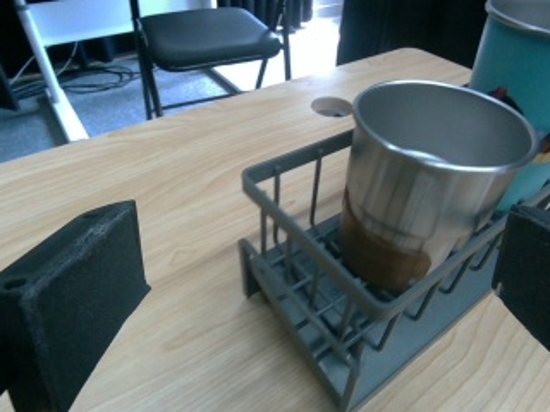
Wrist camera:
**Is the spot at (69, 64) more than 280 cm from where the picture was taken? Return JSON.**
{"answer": false}

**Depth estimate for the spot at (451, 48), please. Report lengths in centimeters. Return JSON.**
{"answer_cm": 140.4}

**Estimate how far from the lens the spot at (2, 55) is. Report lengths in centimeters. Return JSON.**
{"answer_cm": 156.5}

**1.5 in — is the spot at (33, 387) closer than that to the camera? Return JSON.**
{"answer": false}

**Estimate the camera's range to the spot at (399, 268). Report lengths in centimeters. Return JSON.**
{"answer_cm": 17.9}

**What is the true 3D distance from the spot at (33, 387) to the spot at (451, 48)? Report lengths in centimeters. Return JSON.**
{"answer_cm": 164.6}

